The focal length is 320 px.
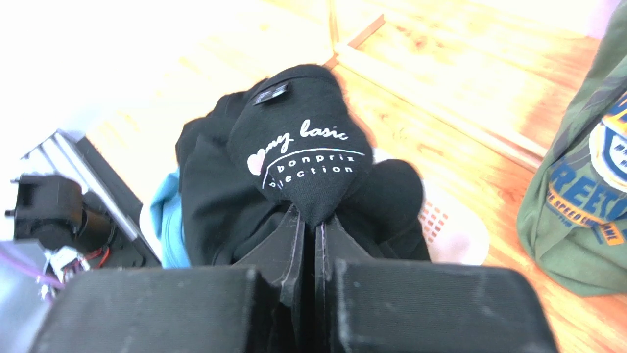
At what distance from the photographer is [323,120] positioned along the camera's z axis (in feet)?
0.474

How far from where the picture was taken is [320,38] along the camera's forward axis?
0.650 meters

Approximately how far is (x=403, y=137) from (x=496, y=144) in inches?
5.19

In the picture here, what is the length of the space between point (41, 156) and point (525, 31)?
3.173 ft

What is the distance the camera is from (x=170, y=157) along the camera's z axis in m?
0.575

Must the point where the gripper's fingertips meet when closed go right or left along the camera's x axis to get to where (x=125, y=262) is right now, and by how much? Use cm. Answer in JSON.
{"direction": "left", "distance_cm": 28.3}

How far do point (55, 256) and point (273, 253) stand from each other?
0.596 meters

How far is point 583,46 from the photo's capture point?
520 millimetres

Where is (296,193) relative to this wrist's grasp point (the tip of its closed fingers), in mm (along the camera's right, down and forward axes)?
(-5, -10, -23)

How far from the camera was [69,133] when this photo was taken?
67.7 cm

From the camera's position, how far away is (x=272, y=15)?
2.349ft

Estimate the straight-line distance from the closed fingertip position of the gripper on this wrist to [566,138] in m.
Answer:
0.298

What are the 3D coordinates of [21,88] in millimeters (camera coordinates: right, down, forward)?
(-542, -162, 588)

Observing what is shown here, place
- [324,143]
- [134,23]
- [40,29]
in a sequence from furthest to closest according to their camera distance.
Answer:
[134,23] > [40,29] > [324,143]

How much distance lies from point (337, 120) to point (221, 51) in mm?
631

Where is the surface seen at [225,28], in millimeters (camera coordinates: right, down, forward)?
(-194, -341, 727)

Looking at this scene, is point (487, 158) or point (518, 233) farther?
point (487, 158)

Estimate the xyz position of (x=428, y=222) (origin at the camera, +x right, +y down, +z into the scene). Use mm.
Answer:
(140, 56, 370)

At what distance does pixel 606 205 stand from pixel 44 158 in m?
0.892

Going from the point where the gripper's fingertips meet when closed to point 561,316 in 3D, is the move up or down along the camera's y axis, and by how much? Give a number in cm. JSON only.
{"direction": "down", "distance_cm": 14.4}

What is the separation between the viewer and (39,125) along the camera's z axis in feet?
2.104

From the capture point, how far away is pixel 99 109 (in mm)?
689

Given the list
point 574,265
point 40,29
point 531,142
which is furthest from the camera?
point 40,29

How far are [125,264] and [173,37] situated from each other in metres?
0.510

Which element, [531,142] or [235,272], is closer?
[235,272]

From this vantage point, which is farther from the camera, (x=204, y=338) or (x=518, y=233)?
(x=518, y=233)

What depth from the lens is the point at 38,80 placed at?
23.54 inches
